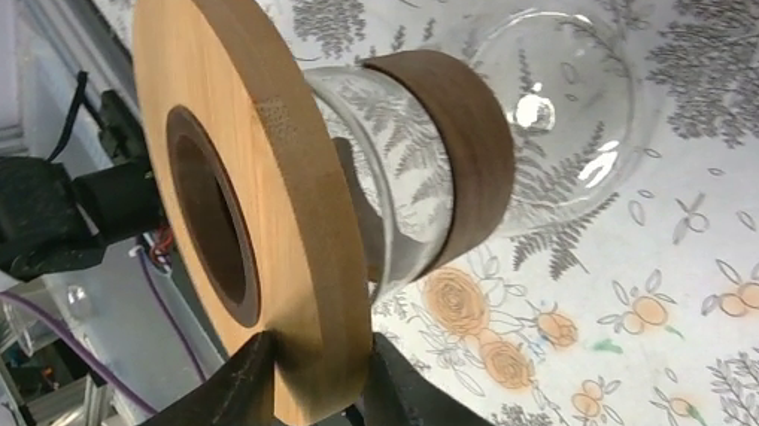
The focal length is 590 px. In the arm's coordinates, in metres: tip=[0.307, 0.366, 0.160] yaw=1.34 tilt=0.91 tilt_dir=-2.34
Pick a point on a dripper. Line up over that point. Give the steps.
Dripper: pixel (287, 173)
Where the gripper would land: (583, 208)
Offset right in the picture: about 0.012 m, after correcting for the viewing angle (in raw pixels, the point is left of the landing spot)
Offset up in the picture: about 0.052 m
Picture right, in the arm's axes = (cos(yaw), sin(yaw)) = (cos(1.34), sin(1.34)) = (0.229, 0.973)
Picture up, in the arm's axes = (-sin(yaw), cos(yaw)) = (-0.973, 0.229)
Move = offset right * picture right + offset up * picture up = 0.012 * (0.229, 0.973) + 0.052 * (-0.973, 0.229) = (-0.048, 0.024) m
Target = tip + move = (0.307, 0.366) + (-0.048, 0.024) = (0.259, 0.390) m
Length of the move = sqrt((-0.048)^2 + 0.024^2) = 0.054 m
Lined up to begin with (within 0.02 m)? 0.054 >= 0.02, so no
